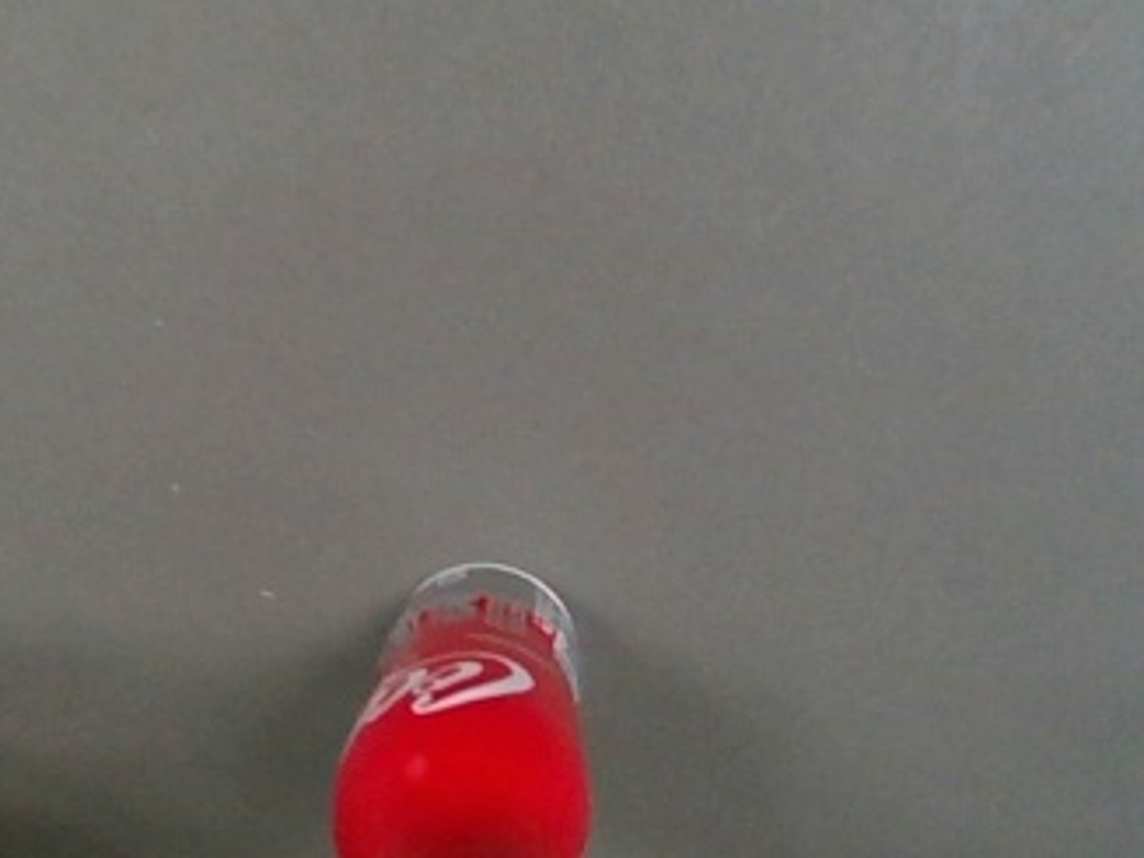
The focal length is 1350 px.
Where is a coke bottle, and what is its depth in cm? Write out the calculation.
Location: (460, 838)
Edge pixels: (334, 838), (589, 838)
Apparent size = 589 - 334 = 255 px
Physical size ~ 4.8 cm
Distance = focal length * physical size / apparent size = 1350 * 4.8 / 255 = 25.4 cm
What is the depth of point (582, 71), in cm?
35.2
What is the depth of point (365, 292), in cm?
36.3
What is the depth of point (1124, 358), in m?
0.36
